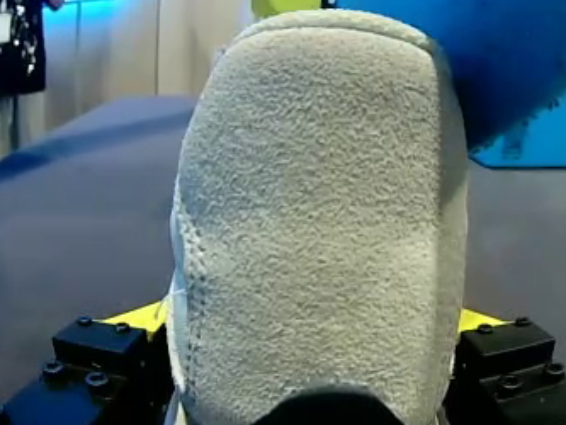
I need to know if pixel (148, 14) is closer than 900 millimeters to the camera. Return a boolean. False
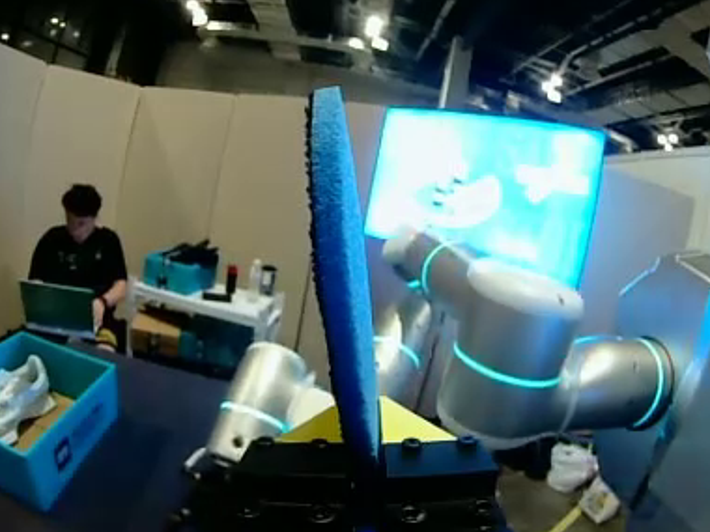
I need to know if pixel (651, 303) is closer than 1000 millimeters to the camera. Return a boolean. True
